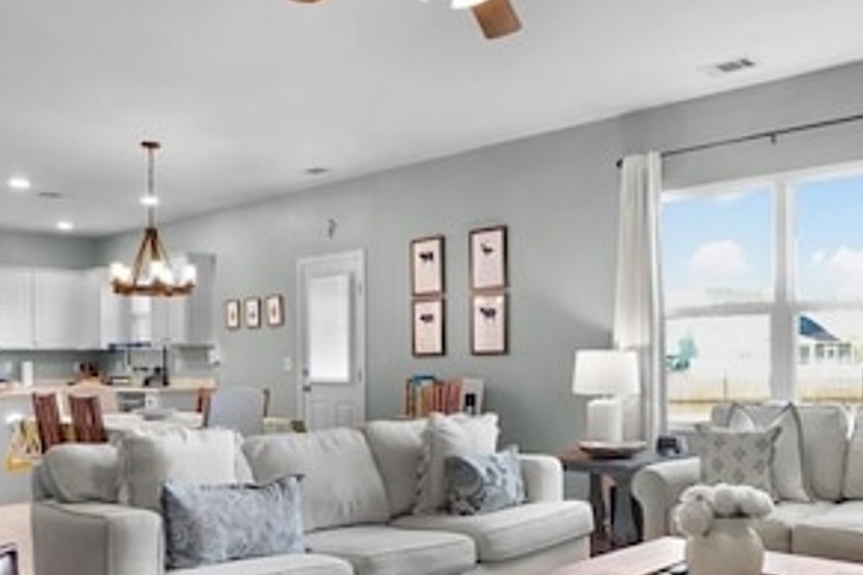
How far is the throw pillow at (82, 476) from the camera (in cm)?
313.5
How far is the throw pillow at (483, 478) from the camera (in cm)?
389.1
